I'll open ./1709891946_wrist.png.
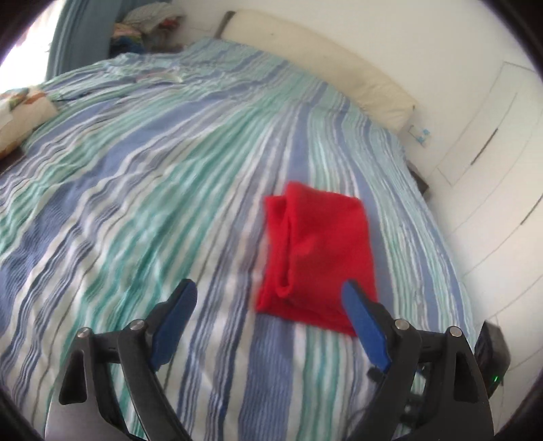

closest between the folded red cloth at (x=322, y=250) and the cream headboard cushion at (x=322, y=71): the folded red cloth
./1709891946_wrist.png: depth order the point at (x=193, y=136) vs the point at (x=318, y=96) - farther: the point at (x=318, y=96)
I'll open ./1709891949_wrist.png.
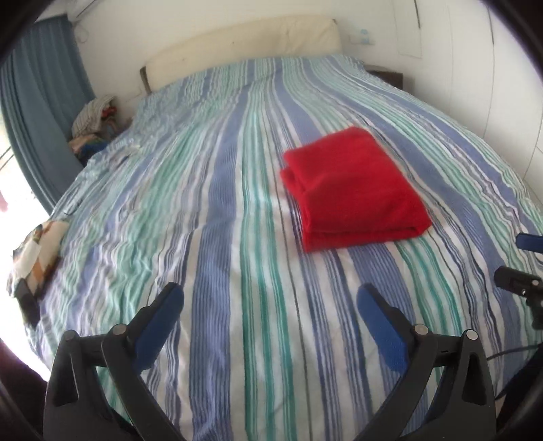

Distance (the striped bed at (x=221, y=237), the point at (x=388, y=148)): 369 mm
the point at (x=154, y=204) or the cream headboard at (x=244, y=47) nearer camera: the point at (x=154, y=204)
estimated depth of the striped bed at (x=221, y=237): 297 mm
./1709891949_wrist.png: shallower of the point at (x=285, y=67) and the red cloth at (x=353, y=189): the red cloth at (x=353, y=189)
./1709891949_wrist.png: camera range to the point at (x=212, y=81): 1158 mm
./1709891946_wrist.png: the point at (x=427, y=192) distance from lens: 1589 mm
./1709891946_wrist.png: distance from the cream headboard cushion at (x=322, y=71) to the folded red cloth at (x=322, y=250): 1466 mm
